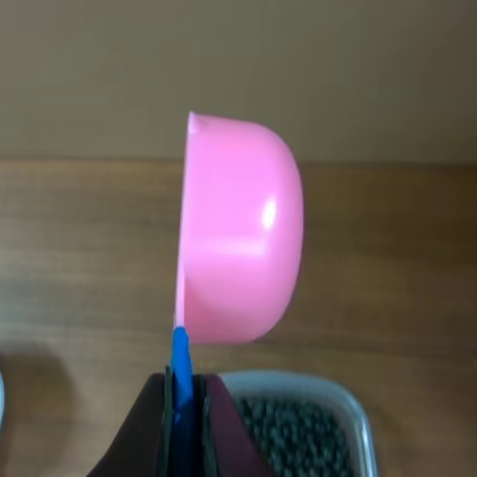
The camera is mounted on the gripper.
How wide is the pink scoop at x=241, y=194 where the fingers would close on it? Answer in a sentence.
The pink scoop at x=241, y=194 has a width of 1.3 in.
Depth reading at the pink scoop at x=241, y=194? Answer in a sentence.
From the lens, the pink scoop at x=241, y=194 is about 4.3 in away.
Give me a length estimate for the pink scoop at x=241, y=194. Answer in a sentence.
At full length, the pink scoop at x=241, y=194 measures close to 2.4 in.
